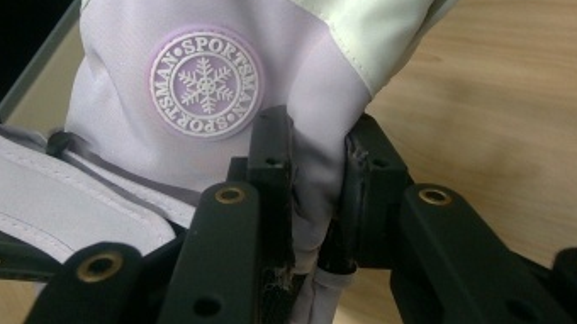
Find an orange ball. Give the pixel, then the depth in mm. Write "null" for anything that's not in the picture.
null
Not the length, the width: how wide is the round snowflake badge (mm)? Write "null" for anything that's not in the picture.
26 mm
